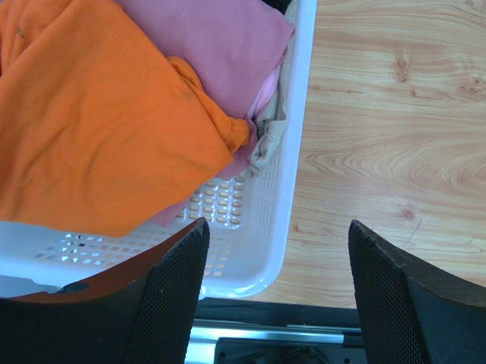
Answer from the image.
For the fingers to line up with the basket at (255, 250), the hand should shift 2.2 cm to the left.
